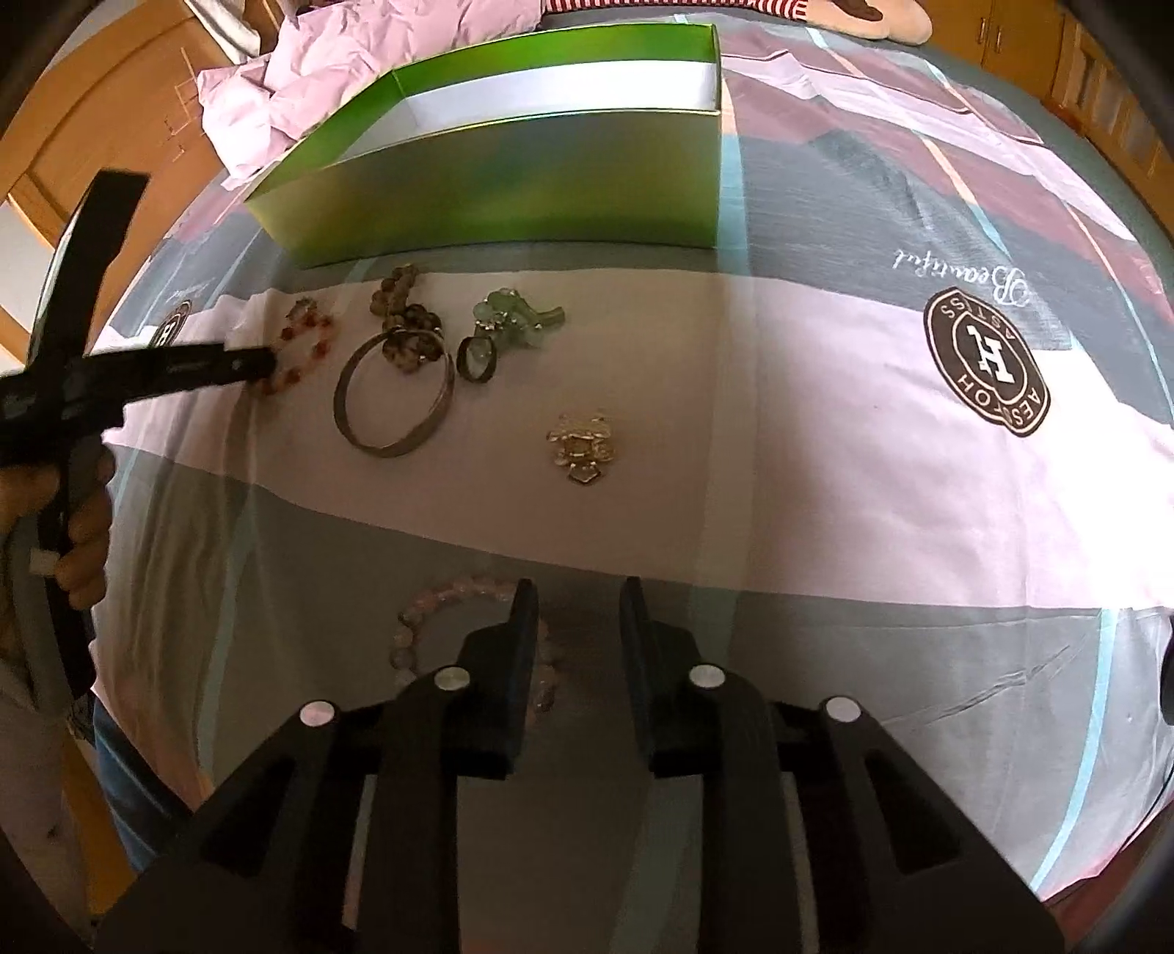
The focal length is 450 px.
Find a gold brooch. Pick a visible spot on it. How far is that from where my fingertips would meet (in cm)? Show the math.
Where the fingertips would meet: pixel (584, 602), depth ~ 12.9 cm
Gold brooch: pixel (585, 442), depth ~ 14.5 cm
Ahead = object depth - fingertip depth = 14.5 - 12.9 = 1.6 cm
Right of the fingertips ~ 0.0 cm
Down from the fingertips ~ -4.8 cm
Straight-line distance = sqrt(ahead**2 + right**2 + down**2) = sqrt(1.6**2 + 0.0**2 + (-4.8)**2) = 5.1 cm
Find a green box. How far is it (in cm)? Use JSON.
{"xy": [596, 166], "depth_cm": 15.6}
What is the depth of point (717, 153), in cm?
13.6
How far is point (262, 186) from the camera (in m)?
0.190
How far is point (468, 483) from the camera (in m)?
0.160
